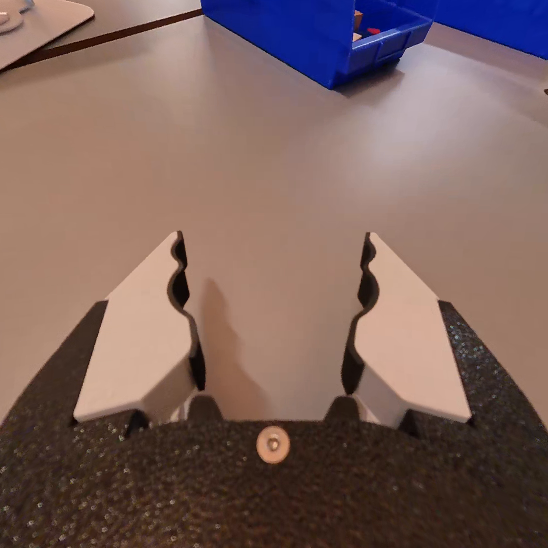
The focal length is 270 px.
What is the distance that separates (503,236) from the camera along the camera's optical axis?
239 mm

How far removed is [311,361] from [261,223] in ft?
0.362

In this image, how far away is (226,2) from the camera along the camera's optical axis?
1.173ft

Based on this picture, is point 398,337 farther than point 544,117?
No

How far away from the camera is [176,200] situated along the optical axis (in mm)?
216

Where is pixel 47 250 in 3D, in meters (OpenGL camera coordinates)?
(-0.152, 0.017, -0.182)

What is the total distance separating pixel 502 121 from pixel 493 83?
12.0 cm

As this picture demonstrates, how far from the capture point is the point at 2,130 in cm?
22.9

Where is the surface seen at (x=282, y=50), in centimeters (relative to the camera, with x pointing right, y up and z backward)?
(1.2, 29.9, -34.4)

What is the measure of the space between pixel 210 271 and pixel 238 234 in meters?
0.037

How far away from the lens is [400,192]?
0.830 feet

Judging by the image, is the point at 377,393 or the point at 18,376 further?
the point at 18,376

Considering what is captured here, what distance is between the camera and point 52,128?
0.238m

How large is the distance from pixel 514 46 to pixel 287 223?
2.257ft

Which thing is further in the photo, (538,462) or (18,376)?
(18,376)

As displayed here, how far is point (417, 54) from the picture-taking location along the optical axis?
429mm

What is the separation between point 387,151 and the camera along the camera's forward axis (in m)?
0.284

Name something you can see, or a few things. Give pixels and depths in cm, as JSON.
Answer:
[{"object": "blue bin", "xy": [302, 14], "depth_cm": 29.3}, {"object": "bare grey table", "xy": [267, 146], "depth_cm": 26.3}]
